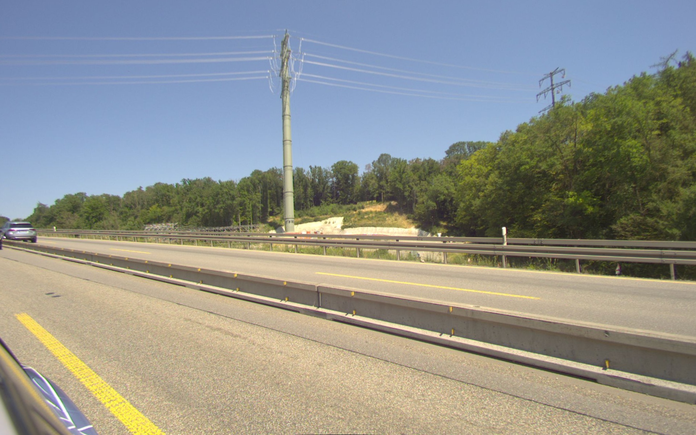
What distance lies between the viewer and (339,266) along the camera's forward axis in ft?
40.3

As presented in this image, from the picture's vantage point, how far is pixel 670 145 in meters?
38.7

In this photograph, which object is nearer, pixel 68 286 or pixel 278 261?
pixel 68 286

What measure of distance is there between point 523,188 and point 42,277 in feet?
190

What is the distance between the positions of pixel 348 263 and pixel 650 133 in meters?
45.6

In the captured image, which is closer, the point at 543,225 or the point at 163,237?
the point at 163,237

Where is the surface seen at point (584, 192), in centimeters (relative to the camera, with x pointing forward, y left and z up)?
(4581, -3066, 294)

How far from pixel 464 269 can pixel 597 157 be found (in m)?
45.6

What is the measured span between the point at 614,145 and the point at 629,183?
4.71 meters

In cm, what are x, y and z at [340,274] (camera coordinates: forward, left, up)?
(1030, 6, -162)

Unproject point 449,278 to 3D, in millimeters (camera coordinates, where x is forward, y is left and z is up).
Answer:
(9202, -2724, -1552)

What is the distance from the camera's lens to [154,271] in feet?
32.1

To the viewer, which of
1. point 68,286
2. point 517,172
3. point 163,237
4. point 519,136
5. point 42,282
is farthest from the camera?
point 517,172

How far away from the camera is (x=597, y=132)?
4681 cm

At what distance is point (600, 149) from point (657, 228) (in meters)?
12.1

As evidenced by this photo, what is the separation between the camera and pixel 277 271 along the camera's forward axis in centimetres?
1117

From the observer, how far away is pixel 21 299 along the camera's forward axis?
733 centimetres

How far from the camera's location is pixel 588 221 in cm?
5113

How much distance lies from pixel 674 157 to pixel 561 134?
65.4ft

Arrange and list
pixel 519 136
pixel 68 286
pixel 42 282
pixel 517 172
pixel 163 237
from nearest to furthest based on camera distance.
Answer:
pixel 68 286 < pixel 42 282 < pixel 163 237 < pixel 519 136 < pixel 517 172

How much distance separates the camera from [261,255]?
17064 millimetres

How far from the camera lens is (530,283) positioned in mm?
8490

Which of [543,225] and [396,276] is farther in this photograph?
[543,225]
